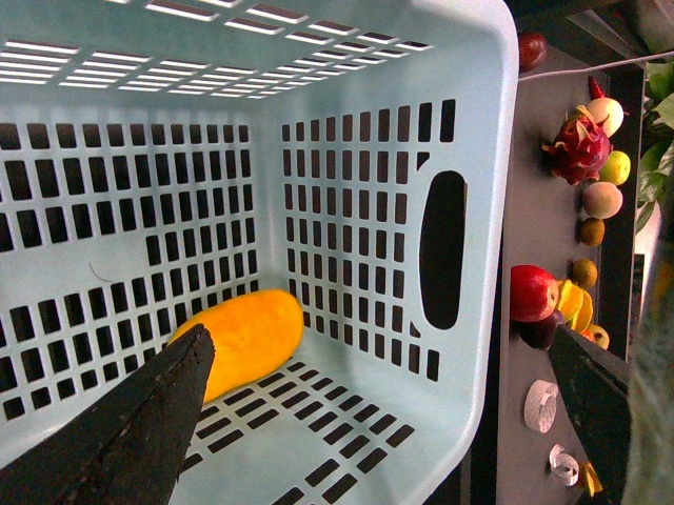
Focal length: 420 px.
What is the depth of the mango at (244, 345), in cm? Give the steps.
Real size: about 6.9 cm
Edges: (225, 301), (260, 379)
Size in pixels = sqrt((260 - 225)^2 + (379 - 301)^2) = 85 px
Depth = focal length * real size / size in pixels = 420 * 6.9 / 85 = 34.1 cm
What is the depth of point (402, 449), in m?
0.269
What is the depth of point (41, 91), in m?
0.244
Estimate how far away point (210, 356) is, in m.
0.100
